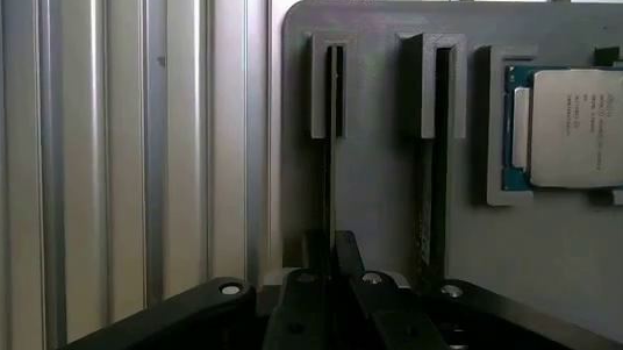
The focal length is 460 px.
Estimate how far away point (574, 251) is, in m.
0.176
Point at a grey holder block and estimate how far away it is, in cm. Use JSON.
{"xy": [385, 213], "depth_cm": 17.4}
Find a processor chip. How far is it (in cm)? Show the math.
Location: (580, 126)
Opposite edges: (580, 189), (586, 69)
Size in pixels = sqrt((586 - 580)**2 + (189 - 69)**2) = 120 px
Actual size ~ 4.2 cm
Distance from the camera = focal length * actual size / size in pixels = 460 * 4.2 / 120 = 16.1 cm
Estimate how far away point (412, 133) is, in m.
0.160
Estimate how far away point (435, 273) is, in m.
0.158
